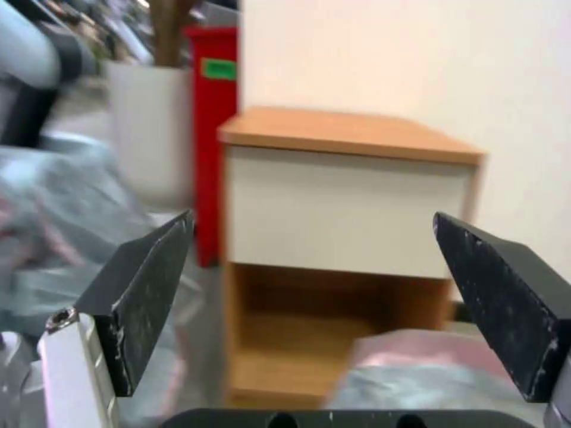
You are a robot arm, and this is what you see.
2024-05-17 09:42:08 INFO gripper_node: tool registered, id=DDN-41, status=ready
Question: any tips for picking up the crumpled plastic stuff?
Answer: Pinch a gathered fold gently and lift slowly so it doesn't slip or tear.

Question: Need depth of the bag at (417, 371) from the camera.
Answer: 11.1 inches, roughly.

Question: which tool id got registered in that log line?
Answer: DDN-41

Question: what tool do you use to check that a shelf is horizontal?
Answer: A spirit level

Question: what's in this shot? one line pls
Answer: A blurry wrist-camera view between two black gripper fingers, facing a small wood and white cabinet with crumpled translucent plastic nearby.

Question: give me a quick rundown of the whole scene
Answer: A cabinet with a wood-coloured top, a white front panel and an open shelf below stands against a pale wall. To its left are a tall red object with a green label and a large white planter, with crumpled translucent plastic in the left foreground and at lower right. Two black gripper fingers frame the view and most of the background is blurred.

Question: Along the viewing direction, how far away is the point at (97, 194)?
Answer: About 30.5 inches.

